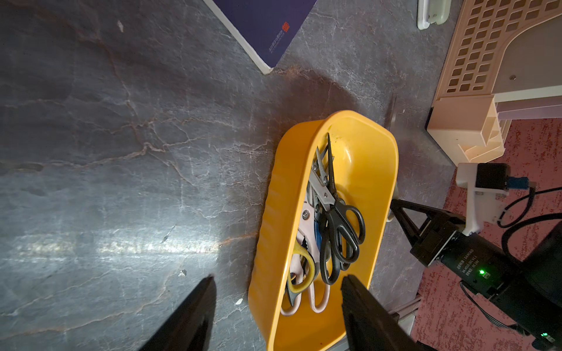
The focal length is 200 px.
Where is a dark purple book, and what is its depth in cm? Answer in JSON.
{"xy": [264, 23], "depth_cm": 16.6}
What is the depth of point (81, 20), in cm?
11.5
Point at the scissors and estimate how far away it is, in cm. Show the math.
Location: (336, 228)
Opposite edges: (328, 134), (345, 270)
Span in the image = √((345 − 328)² + (270 − 134)²) = 137 px
Real span ≈ 17.2 cm
Depth = focal length × real span ÷ span in the image = 200 × 17.2 ÷ 137 = 25.1 cm
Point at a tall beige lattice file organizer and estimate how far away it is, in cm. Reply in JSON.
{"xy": [465, 128], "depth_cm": 38.3}
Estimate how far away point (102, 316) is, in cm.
14.9
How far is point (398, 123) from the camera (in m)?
0.364
